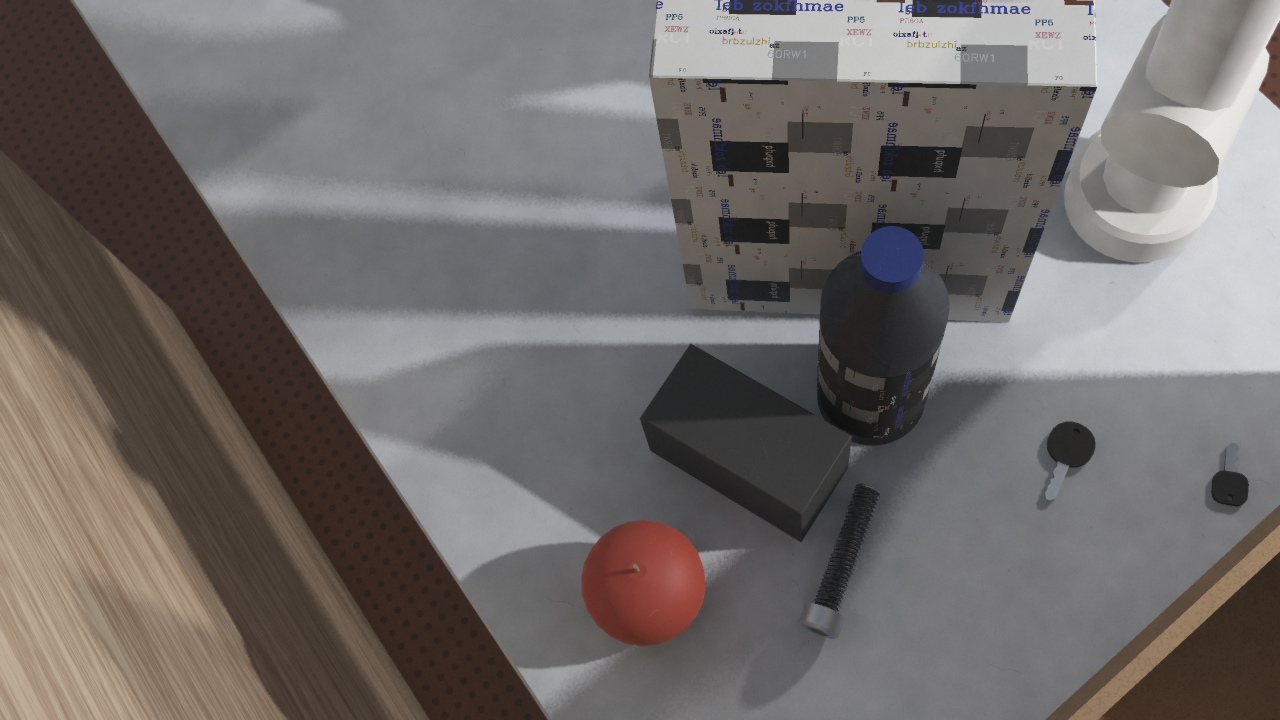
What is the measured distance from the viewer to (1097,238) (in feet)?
2.82

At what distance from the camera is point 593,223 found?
0.92 m

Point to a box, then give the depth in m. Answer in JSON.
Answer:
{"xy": [866, 139], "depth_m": 0.672}

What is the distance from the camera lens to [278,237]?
94.3cm

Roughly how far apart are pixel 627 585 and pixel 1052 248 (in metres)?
0.35

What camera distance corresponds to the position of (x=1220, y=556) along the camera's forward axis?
31.55 inches

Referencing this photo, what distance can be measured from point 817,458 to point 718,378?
74mm

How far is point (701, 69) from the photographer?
635mm

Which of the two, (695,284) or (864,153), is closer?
(864,153)

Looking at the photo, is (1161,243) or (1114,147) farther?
(1161,243)

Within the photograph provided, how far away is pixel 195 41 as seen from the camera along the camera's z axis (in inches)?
39.69

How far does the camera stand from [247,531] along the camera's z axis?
120.9cm

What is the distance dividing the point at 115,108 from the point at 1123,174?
136.6 centimetres

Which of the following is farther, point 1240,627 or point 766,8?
point 1240,627

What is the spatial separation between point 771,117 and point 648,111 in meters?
0.30

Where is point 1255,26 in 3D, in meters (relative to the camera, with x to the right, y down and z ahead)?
(0.295, -0.160, 0.663)

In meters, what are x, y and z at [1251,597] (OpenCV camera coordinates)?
(0.348, 0.135, 0.789)

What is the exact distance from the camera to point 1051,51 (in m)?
0.62
